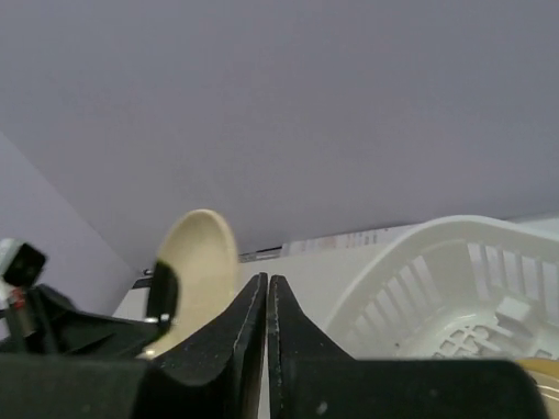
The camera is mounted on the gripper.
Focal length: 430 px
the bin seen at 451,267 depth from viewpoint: 53.7 centimetres.
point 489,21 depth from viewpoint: 53.9 centimetres.
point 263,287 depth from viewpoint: 12.9 centimetres.
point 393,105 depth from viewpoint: 65.4 centimetres.
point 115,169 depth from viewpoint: 92.3 centimetres.
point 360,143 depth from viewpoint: 71.3 centimetres.
